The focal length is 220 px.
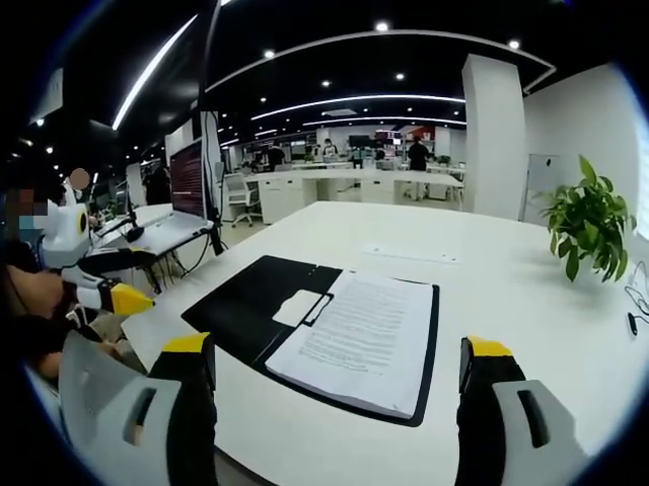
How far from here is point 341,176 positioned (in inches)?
100.62

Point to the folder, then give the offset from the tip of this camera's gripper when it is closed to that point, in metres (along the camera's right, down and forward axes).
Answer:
[254,303], offset (-0.170, 0.053, 0.293)

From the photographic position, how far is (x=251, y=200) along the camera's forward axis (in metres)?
3.08

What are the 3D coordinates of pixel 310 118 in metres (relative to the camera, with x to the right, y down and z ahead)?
(-0.614, -3.611, 5.157)

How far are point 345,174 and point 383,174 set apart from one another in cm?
49.4

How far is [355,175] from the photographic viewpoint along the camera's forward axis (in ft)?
8.28

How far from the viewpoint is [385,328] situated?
327 millimetres

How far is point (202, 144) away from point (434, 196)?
15.765 feet

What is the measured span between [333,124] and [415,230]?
5.74 m

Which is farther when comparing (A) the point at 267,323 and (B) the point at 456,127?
(B) the point at 456,127

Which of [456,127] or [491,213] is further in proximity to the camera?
[456,127]

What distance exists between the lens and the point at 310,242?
69.5 centimetres

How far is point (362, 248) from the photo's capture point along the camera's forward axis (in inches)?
25.04

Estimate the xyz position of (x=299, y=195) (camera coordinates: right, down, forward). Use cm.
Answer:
(-42.6, -67.6, 266.6)

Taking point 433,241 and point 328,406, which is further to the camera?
point 433,241

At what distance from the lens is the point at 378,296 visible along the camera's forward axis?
1.342 feet

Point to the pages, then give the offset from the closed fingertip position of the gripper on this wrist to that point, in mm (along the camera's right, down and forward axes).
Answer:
[360,333], offset (40, 74, 196)

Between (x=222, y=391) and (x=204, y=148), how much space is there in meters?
0.55

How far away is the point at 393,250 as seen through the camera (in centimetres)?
60.8
